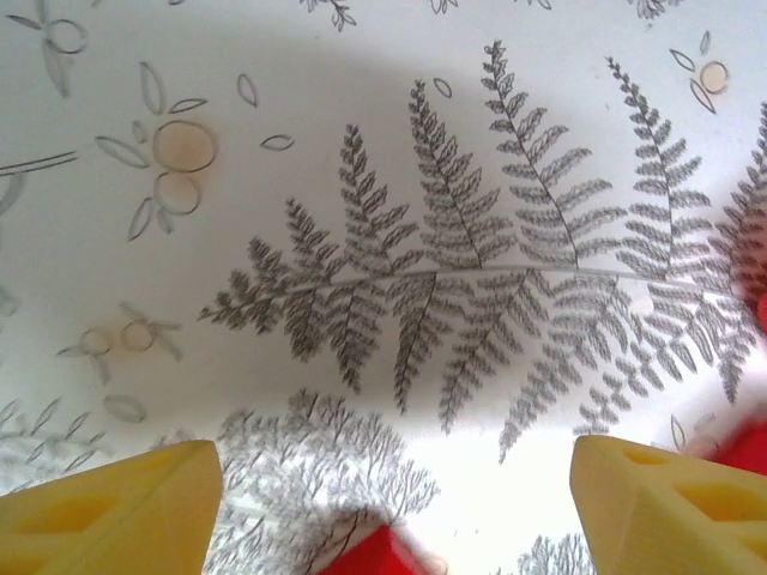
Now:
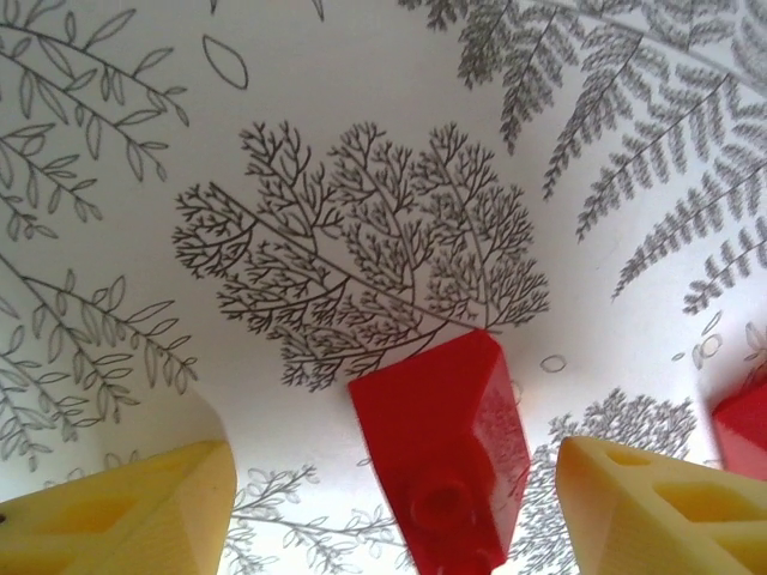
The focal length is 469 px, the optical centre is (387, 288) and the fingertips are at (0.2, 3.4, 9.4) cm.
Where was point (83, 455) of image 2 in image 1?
out of view
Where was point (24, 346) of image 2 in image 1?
out of view
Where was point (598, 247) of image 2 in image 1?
[467, 433]
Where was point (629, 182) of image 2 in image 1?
[473, 376]
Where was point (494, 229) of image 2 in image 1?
[367, 450]
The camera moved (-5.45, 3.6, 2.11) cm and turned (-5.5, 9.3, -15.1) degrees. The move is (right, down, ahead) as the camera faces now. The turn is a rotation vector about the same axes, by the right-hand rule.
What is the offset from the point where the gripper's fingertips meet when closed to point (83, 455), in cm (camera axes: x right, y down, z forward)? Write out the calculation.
Same point in image 1: out of view, so can't triangulate
Estimated depth ~ 8.9 cm
Right of the camera = (x - centre x) * depth / focal length = (83 - 387) * 8.9 / 469 = -5.8 cm
Down from the camera = (y - centre y) * depth / focal length = (455 - 288) * 8.9 / 469 = 3.2 cm
From the fingertips = (right, down, depth) - fingertips = (-5.8, 3.2, 8.9) - (0.2, 3.4, 9.4) = (-6.0, -0.2, -0.5) cm
Is that point where the fingertips would close? no
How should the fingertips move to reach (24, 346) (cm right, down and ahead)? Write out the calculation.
Same point in image 1: out of view, so can't triangulate
Estimated depth ~ 8.1 cm
Right of the camera = (x - centre x) * depth / focal length = (24 - 387) * 8.1 / 469 = -6.3 cm
Down from the camera = (y - centre y) * depth / focal length = (346 - 288) * 8.1 / 469 = 1.0 cm
From the fingertips = (right, down, depth) - fingertips = (-6.3, 1.0, 8.1) - (0.2, 3.4, 9.4) = (-6.5, -2.4, -1.3) cm
Is that point where the fingertips would close? no
